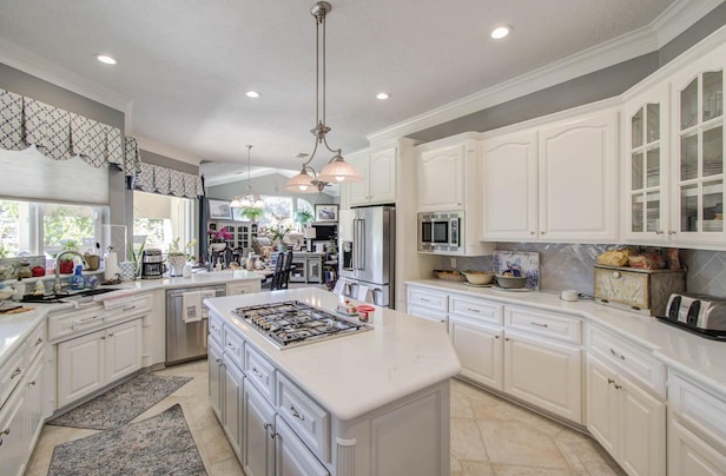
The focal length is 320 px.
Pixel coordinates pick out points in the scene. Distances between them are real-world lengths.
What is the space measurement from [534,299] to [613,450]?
986 millimetres

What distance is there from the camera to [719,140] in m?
1.47

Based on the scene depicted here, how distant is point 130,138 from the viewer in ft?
12.2

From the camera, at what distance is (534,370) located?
241 cm

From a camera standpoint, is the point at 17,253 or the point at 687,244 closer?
the point at 687,244

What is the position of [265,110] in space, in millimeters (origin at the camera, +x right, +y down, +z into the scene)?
(-1070, -1411, 3492)

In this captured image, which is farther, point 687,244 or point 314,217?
point 314,217

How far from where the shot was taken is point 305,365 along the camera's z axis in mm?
1255

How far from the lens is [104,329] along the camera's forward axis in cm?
275

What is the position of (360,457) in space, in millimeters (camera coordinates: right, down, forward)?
(-9, 709, 1034)

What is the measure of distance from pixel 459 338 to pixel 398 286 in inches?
32.8

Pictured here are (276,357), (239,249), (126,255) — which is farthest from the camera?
(239,249)

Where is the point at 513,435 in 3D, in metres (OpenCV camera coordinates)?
(1.05, 1.38, 2.23)

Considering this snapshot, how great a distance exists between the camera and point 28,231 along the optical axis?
277cm

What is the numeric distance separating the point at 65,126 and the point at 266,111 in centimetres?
175

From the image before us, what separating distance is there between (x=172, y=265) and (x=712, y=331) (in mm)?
4611

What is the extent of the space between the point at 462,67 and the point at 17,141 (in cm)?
351

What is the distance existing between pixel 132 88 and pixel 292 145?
7.35 feet

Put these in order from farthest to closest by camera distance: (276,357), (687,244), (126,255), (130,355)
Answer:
(126,255) > (130,355) > (687,244) > (276,357)

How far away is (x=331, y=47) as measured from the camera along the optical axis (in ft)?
7.56

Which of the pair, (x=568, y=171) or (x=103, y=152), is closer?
(x=568, y=171)

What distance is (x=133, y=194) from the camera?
443 cm

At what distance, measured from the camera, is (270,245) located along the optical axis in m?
8.98
